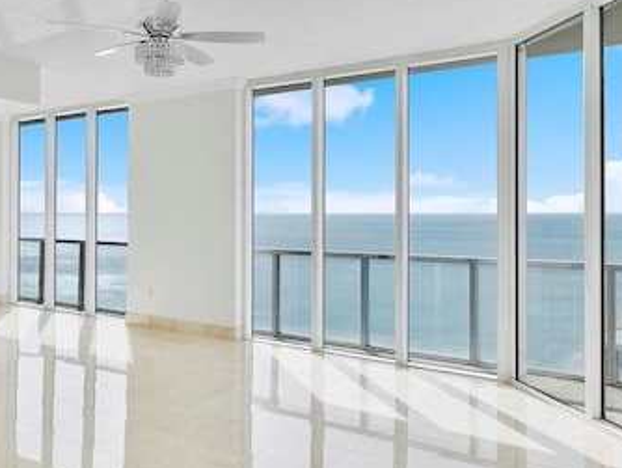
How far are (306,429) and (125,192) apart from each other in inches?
183

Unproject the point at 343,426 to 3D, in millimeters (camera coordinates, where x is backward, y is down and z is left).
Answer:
(-3990, 1257, -203)

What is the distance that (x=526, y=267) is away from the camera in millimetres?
4998

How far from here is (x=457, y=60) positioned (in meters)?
5.35

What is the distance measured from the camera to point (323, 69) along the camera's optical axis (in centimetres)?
598

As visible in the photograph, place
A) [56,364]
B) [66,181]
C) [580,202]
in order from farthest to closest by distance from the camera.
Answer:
[66,181], [56,364], [580,202]

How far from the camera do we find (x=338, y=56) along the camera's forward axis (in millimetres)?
5535

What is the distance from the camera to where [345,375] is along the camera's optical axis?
5.21 meters

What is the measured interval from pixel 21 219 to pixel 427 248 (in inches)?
233

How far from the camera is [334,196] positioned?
6005mm

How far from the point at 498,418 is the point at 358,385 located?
115 cm

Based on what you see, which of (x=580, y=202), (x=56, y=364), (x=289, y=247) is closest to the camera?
(x=580, y=202)

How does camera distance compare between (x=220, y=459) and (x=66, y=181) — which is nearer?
(x=220, y=459)

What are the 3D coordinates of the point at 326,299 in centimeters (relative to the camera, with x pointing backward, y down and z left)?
(-613, 66, -15)

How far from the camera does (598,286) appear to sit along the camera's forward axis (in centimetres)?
405

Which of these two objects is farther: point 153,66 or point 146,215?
point 146,215

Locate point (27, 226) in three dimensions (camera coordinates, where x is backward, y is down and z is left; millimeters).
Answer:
(-8271, -112, 4082)

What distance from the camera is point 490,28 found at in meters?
4.76

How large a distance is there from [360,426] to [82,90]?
5.10 meters

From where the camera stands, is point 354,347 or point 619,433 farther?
point 354,347

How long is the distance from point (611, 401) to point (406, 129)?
276 cm

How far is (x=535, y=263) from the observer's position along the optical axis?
4.88 metres

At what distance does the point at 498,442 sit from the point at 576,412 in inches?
34.7
